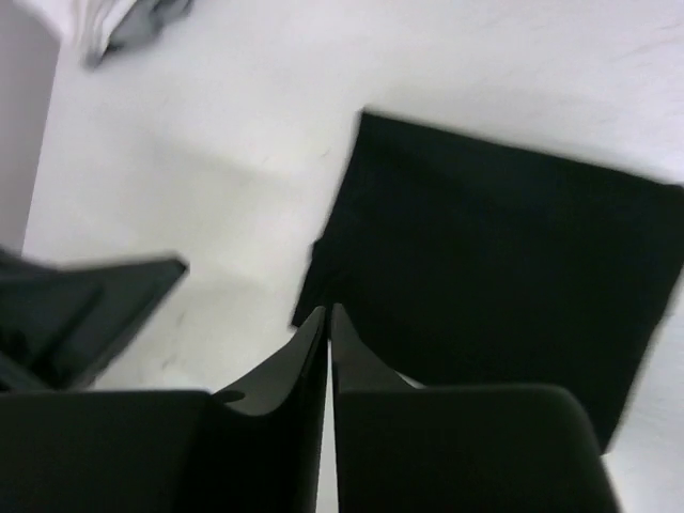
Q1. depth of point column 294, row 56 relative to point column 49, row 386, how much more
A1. 143 millimetres

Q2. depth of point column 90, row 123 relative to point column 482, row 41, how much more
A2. 185 millimetres

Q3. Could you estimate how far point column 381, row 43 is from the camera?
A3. 302 millimetres

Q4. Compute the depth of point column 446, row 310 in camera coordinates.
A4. 270 millimetres

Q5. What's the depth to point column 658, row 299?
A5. 222 millimetres

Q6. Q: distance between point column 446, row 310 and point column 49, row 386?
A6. 218 millimetres

